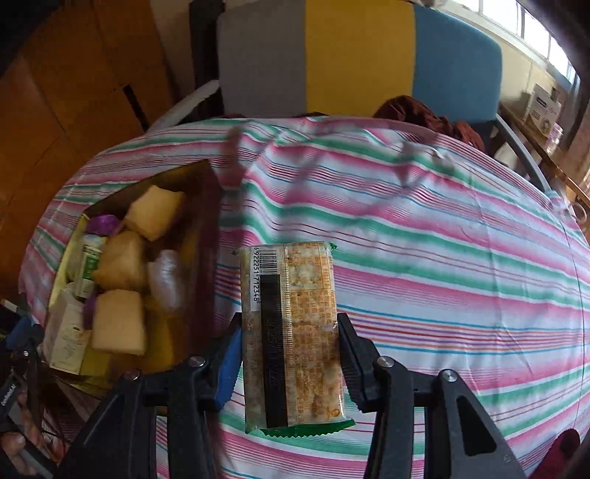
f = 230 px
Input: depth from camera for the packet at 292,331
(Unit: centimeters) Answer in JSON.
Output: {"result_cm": 10.3}
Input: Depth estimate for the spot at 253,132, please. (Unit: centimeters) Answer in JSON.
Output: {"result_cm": 33.9}
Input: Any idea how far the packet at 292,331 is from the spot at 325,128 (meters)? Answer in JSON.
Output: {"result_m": 0.414}
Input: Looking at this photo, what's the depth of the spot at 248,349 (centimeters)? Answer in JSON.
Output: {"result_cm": 10.0}
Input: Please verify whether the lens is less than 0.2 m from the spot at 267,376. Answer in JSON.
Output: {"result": true}
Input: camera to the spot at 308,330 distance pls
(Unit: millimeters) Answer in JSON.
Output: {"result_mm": 103}
